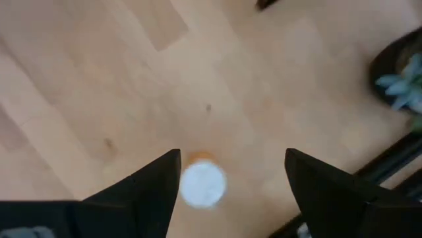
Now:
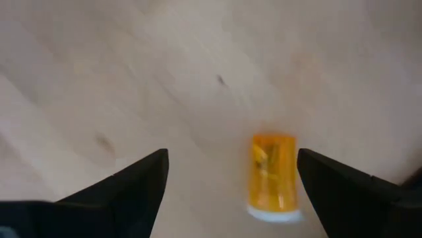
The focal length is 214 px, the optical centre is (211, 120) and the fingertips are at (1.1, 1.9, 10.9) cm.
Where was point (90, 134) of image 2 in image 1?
[99, 136]
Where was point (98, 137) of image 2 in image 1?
[105, 139]
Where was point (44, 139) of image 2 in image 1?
[59, 138]
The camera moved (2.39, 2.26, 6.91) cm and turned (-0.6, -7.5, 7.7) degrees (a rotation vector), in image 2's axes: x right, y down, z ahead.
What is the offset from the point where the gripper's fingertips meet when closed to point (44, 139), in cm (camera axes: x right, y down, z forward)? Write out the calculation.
Match in image 1: (59, 138)
Lens distortion: small
Corrected for the turn = (59, 138) rotated by (0.6, 7.5, -7.7) degrees = (101, 151)
Disparity in x = 101 - 44 = 57 px
Pixels from centre = 101 - 211 = -110 px
Depth = (focal length * move right - pixels from centre * move ahead) / disparity = (214 * 2.39 - (-110) * 6.91) / 57 = (511.46 - (-760.1)) / 57 = 1271.56 / 57 = 22.3 cm
Right of the camera: about -17.7 cm
Down from the camera: about 2.0 cm
From the fingertips = (right, down, depth) - fingertips = (-17.7, 2.0, 22.3) - (1.1, 1.9, 10.9) = (-18.8, 0.1, 11.4) cm
Between the fingers? no
